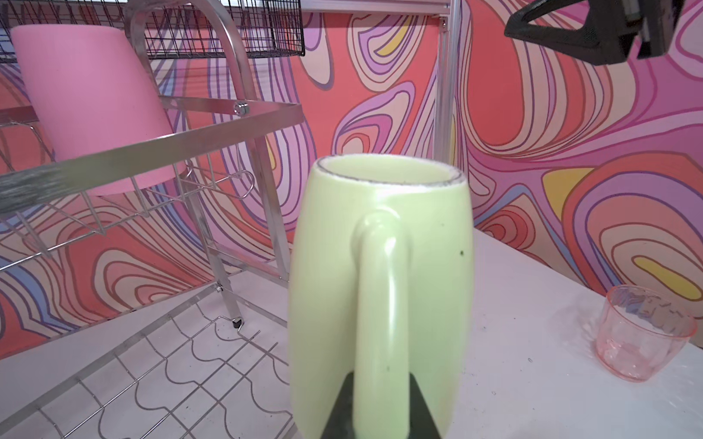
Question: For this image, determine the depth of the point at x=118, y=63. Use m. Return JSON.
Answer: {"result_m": 0.226}

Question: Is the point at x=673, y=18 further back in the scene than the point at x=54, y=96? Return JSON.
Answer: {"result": false}

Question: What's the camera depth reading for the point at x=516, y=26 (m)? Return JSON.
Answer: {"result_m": 0.219}

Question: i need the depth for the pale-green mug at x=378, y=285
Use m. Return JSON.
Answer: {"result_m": 0.076}

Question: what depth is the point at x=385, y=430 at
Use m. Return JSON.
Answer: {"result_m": 0.067}

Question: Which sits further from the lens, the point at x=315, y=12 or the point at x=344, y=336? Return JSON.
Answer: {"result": "point at x=315, y=12"}

